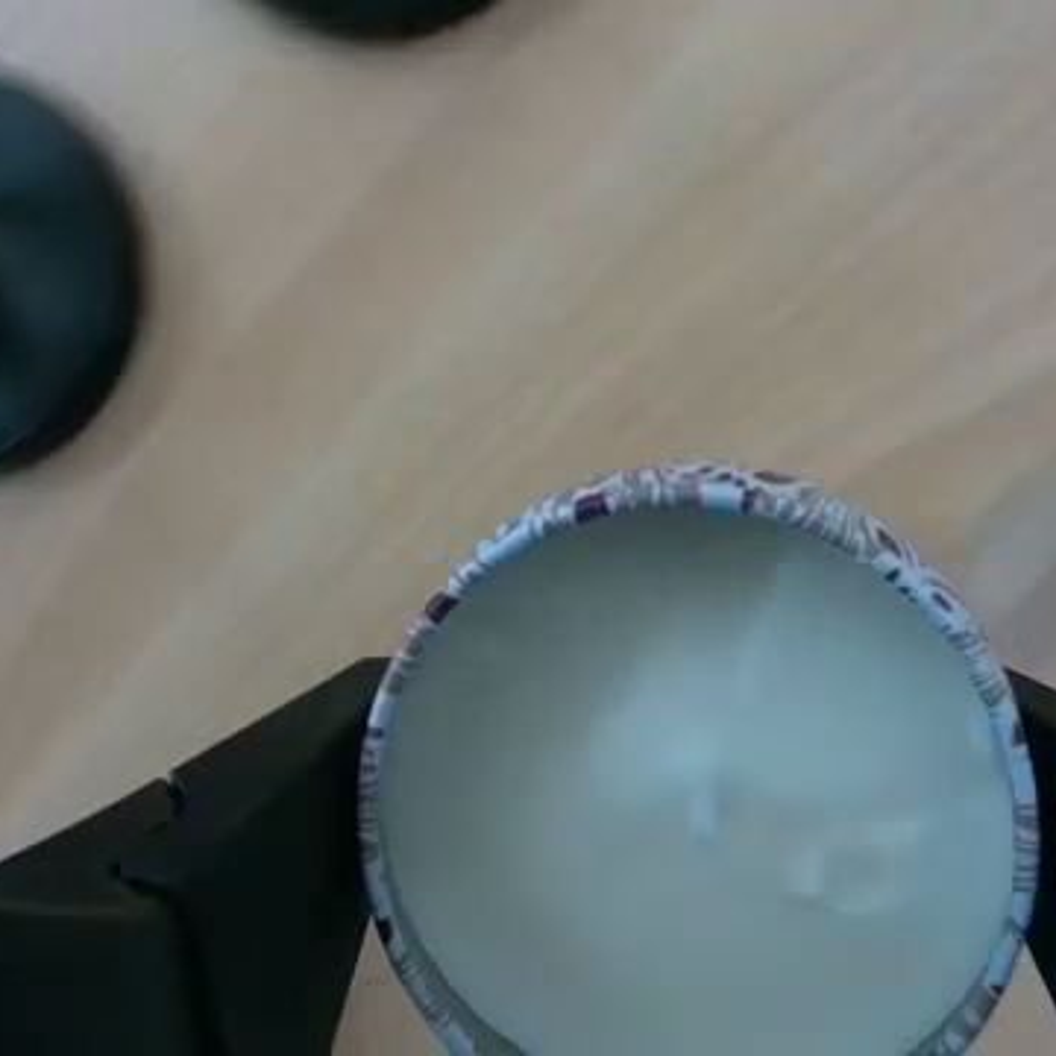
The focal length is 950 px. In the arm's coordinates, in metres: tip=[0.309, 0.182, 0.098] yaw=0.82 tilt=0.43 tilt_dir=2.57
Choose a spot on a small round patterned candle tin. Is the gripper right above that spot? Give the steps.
Small round patterned candle tin: at (693, 781)
Spot straight below the gripper: (686, 700)
Offset right in the picture ≈ 0.001 m
Offset up in the picture ≈ -0.005 m
Picture right, in the arm's axes = (cos(yaw), sin(yaw)) = (cos(0.82), sin(0.82)) = (0.682, 0.731)
Picture up, in the arm's axes = (-sin(yaw), cos(yaw)) = (-0.731, 0.682)
Move = offset right × picture right + offset up × picture up = 0.001 × (0.682, 0.731) + (-0.005) × (-0.731, 0.682) = (0.004, -0.003) m
Goal = tip + move = (0.309, 0.182) + (0.004, -0.003) = (0.313, 0.179) m
Distance to move = √(0.004² + (-0.003)²) = 0.005 m
Lined up (within 0.02 m)? 0.005 < 0.02, so yes
